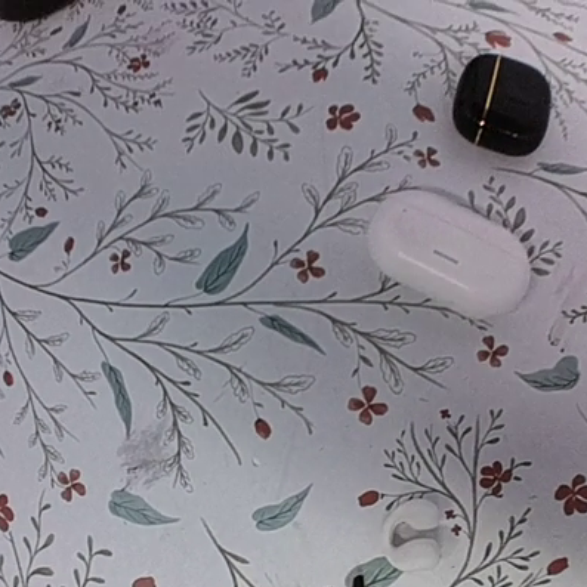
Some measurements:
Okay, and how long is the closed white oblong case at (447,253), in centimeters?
around 6.6 centimeters
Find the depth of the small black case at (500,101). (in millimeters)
It's about 191 millimeters away.
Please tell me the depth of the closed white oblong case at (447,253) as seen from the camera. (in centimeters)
17.9 centimeters from the camera.
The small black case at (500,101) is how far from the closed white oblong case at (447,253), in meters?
I get 0.082 meters.
